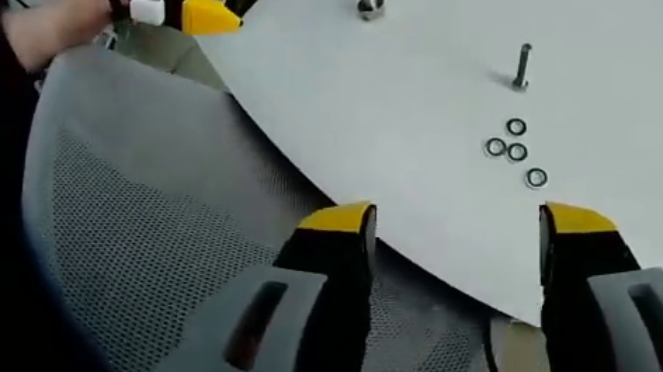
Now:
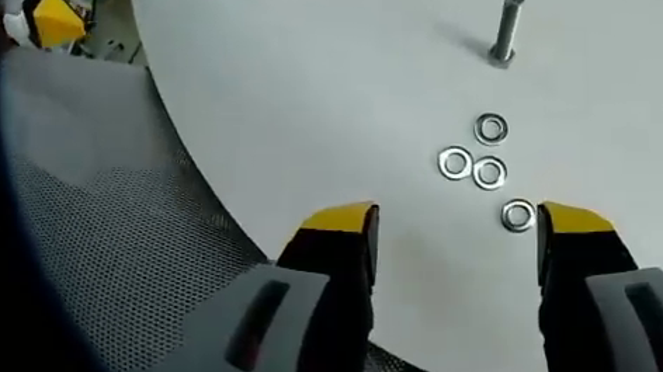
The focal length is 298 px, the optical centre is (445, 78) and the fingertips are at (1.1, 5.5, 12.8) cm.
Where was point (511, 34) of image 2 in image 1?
[525, 70]
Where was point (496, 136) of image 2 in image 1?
[519, 132]
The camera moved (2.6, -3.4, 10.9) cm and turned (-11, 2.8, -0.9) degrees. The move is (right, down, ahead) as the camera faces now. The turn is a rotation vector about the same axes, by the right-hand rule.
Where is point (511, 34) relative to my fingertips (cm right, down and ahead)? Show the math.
In image 1: (525, 70)
Lens distortion: too large to triangulate
Depth by eye ≈ 15.7 cm
Right of the camera = (x − centre x) × depth / focal length = (511 − 445) × 15.7 / 298 = 3.5 cm
Down from the camera = (y − centre y) × depth / focal length = (34 − 78) × 15.7 / 298 = -2.3 cm
Offset = (right, down, depth) − fingertips = (3.5, -2.3, 15.7) − (1.1, 5.5, 12.8) = (2.4, -7.8, 2.9) cm
Between the fingers? no
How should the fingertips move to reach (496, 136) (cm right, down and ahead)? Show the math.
In image 1: (519, 132)
Lens distortion: small
Corrected for the turn = (519, 132) rotated by (11, -2.8, 0.9) degrees = (502, 75)
Parallax in y = 75 − 136 = -61 px
Pixels from centre = 75 − 78 = -3 px
Depth = (focal length × move down − pixels from centre × move ahead) / parallax = (298 × (-3.4) − (-3) × 10.9) / (-61) = (-1013.2 − (-32.7)) / (-61) = -980.5 / (-61) = 16.1 cm
Right of the camera = (x − centre x) × depth / focal length = (496 − 445) × 16.1 / 298 = 2.8 cm
Down from the camera = (y − centre y) × depth / focal length = (136 − 78) × 16.1 / 298 = 3.1 cm
Offset = (right, down, depth) − fingertips = (2.8, 3.1, 16.1) − (1.1, 5.5, 12.8) = (1.7, -2.4, 3.3) cm
Between the fingers? no
